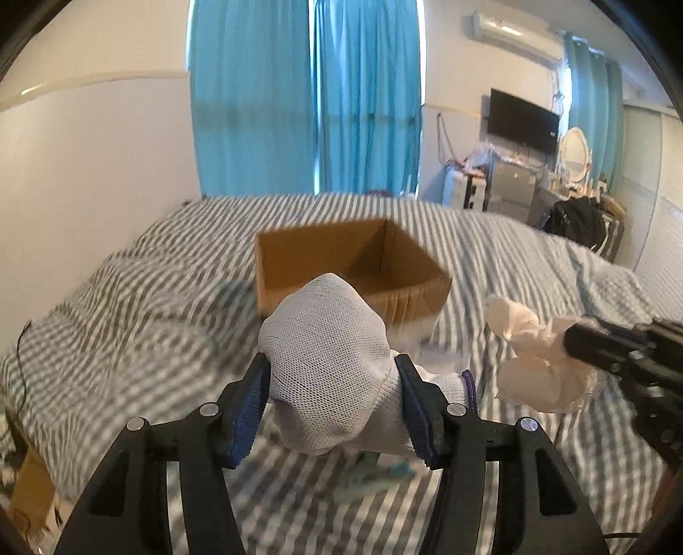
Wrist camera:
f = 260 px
[INFO] the TV near (522, 120) camera distance: 1.365 m.
[INFO] camera range to the open cardboard box near (354, 265): 0.435 m.
[INFO] viewer distance to the surface at (331, 208): 0.655 m.
[INFO] distance from camera to the surface at (488, 110): 1.486 m.
[INFO] camera-to-surface at (164, 273) distance: 0.414 m.
[INFO] front-most of the surface at (248, 402), the surface at (413, 509): The surface at (248, 402).
